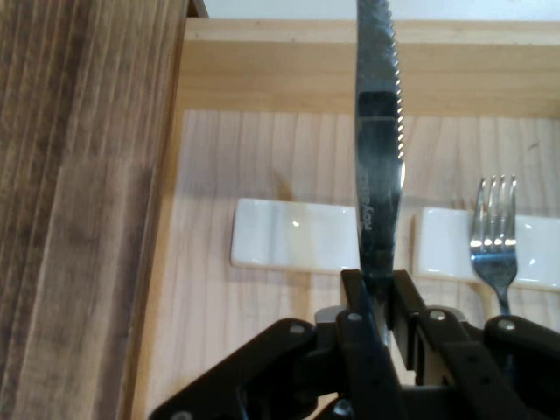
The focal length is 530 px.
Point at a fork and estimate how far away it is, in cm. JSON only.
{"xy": [493, 232], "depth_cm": 32.4}
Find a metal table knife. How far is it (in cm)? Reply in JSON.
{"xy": [380, 166], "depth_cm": 15.9}
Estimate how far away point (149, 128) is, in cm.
27.0
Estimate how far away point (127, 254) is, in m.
0.25
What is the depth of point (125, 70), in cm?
28.0
